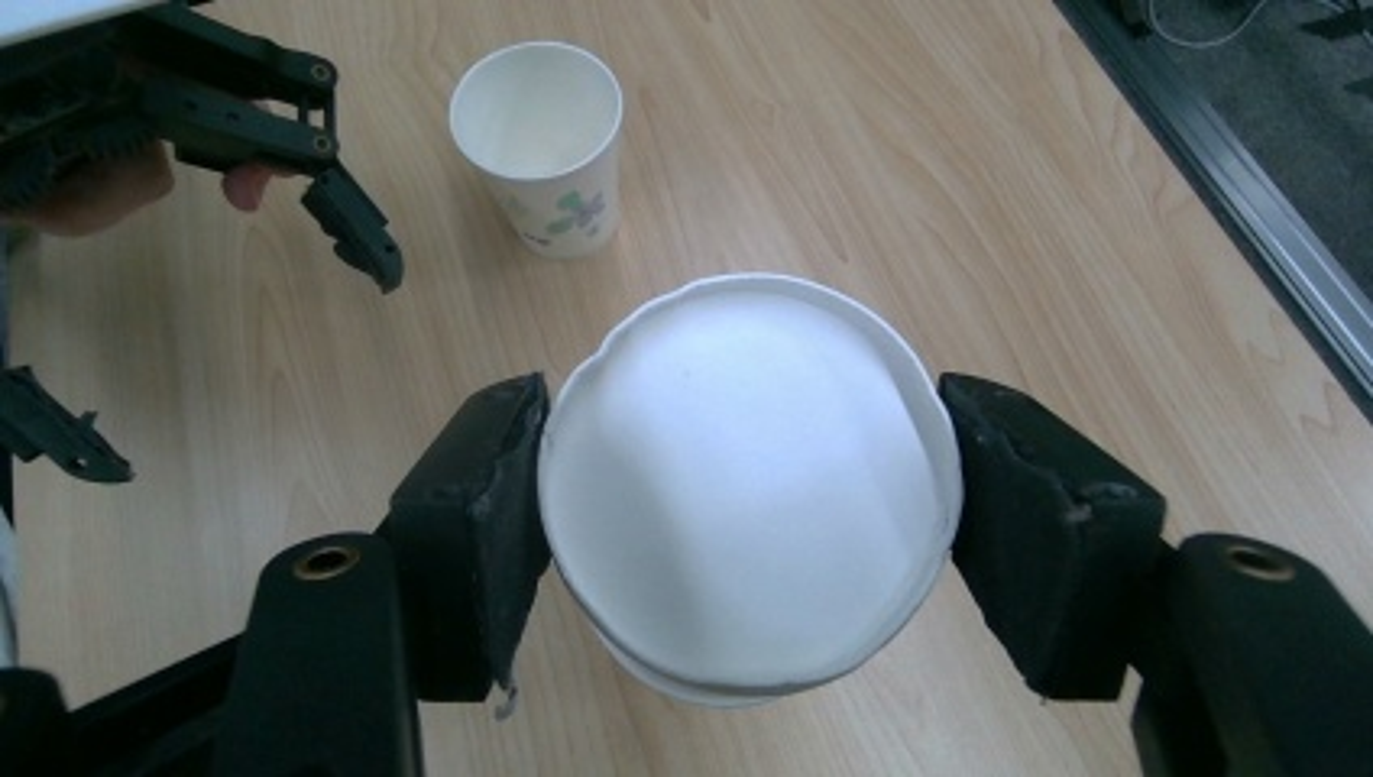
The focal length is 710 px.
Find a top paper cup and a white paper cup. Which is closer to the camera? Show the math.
Top paper cup: pixel (749, 480), depth ≈ 8.4 cm
White paper cup: pixel (535, 108), depth ≈ 32.9 cm
Comparison: 8.4 < 32.9
Closer: top paper cup
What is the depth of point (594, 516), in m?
0.084
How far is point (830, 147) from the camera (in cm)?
38.0
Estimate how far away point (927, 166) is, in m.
0.375
